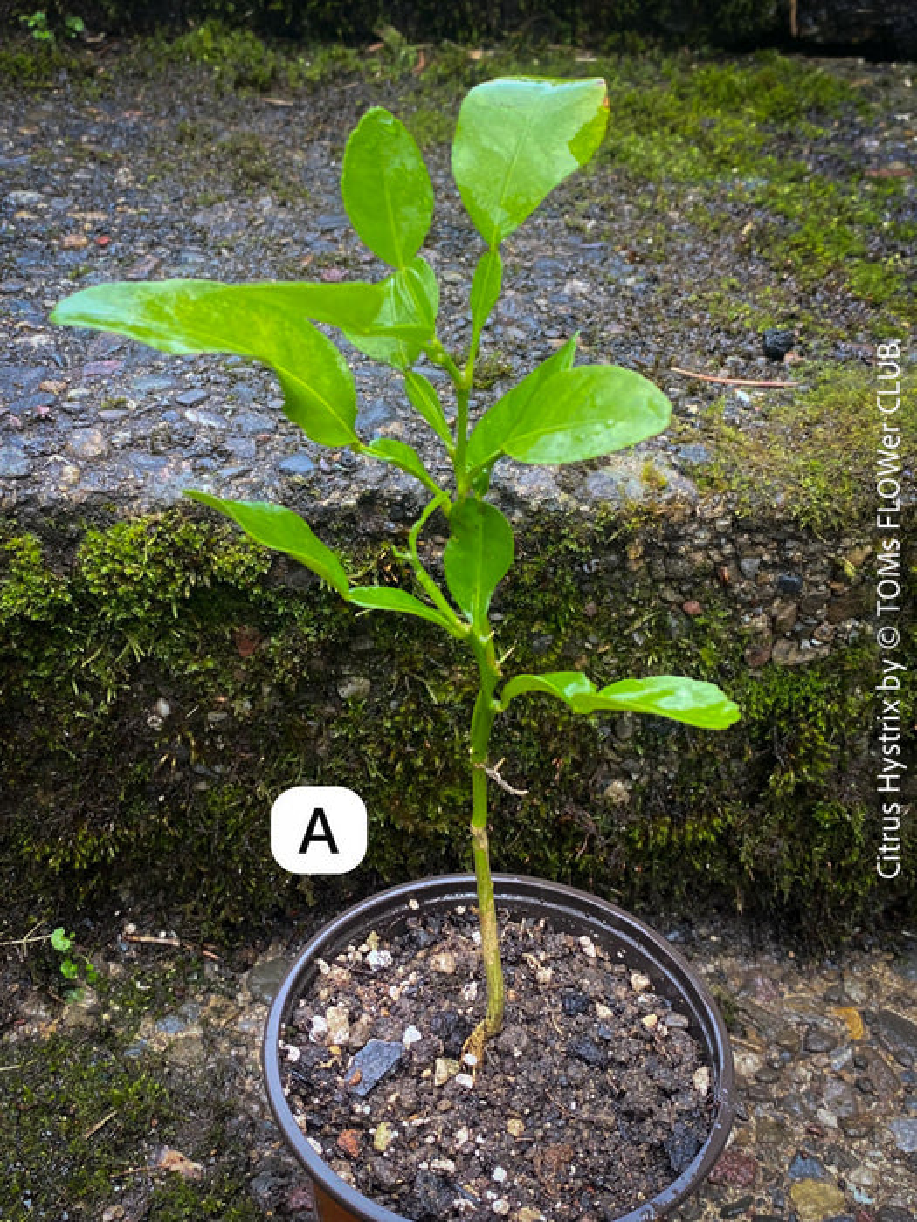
Query: Roughly how long would you say the twig on ground located at (732, 379) is? (in inches)
Result: 2.0 inches
Query: What's nearer the camera in this picture, the small green leaf located at (243, 336) or the twig on ground located at (732, 379)?
Result: the small green leaf
Query: Report the depth value at the plant stem. (in inches)
Result: 17.8 inches
